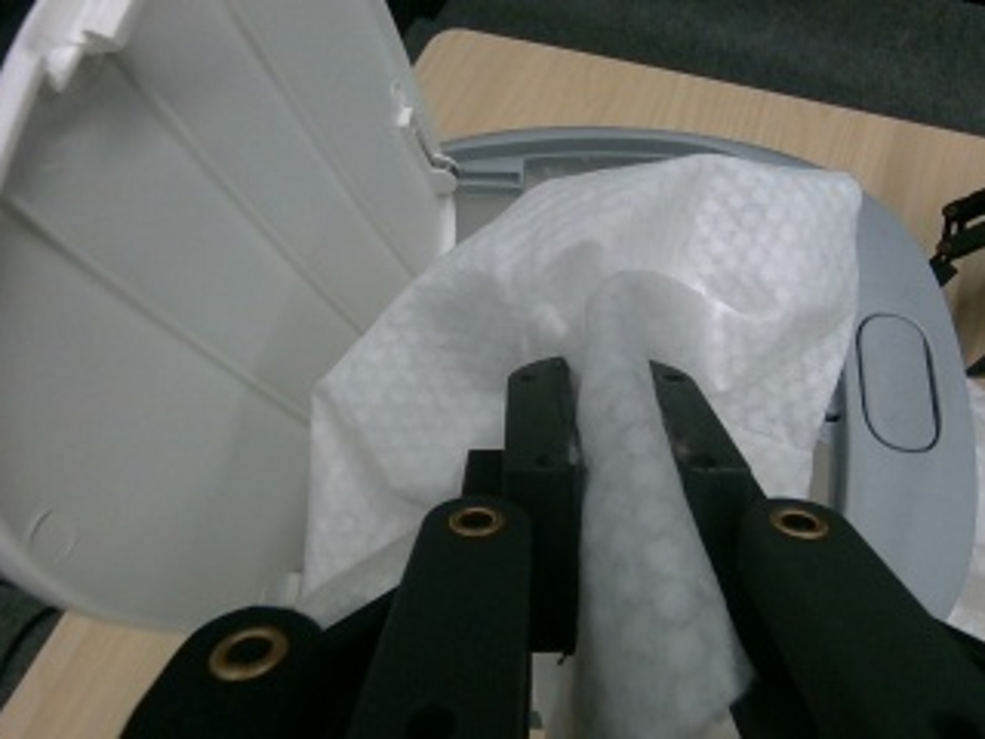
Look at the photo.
Prompt: Could you tell me whether the grey oval button located at 900,407 would fit into a gap 30mm wide?
Response: Yep.

Prompt: Looking at this photo, is the lid located at 201,210 or the grey oval button located at 900,407 farther from where the picture was taken?
Response: The grey oval button.

